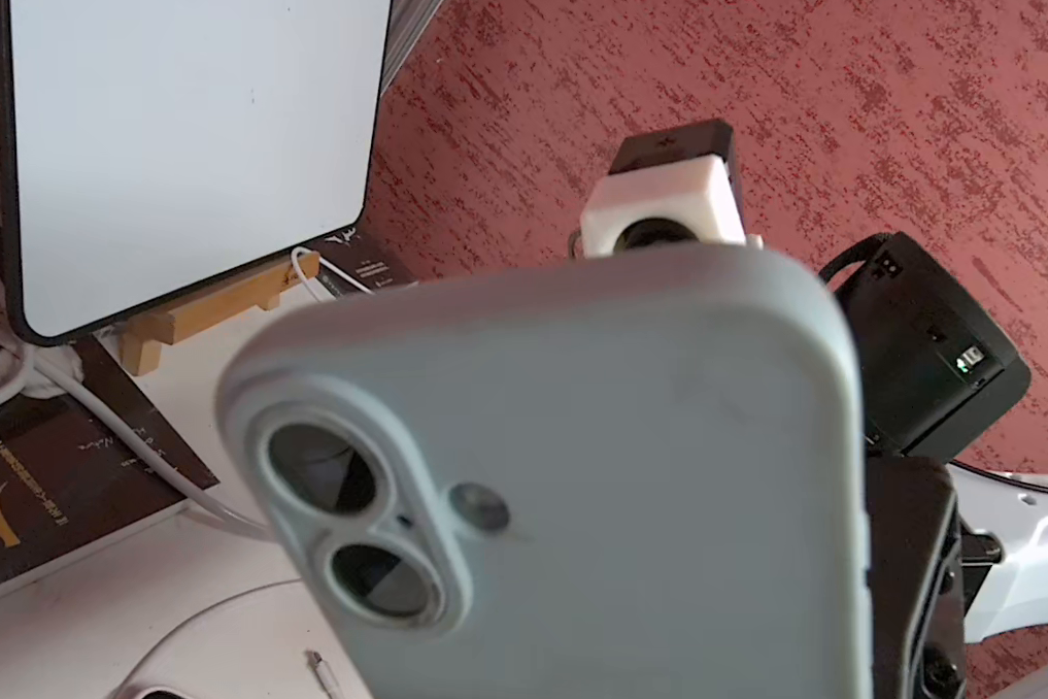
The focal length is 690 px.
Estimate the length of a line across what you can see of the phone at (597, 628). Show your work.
Actual span ≈ 6.8 cm
Opposite edges: (341, 640), (868, 616)
Span in the image = √((868 - 341)² + (640 - 616)²) = 528 px
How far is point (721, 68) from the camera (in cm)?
68.4
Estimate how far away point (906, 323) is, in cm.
22.3
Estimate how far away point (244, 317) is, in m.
0.566
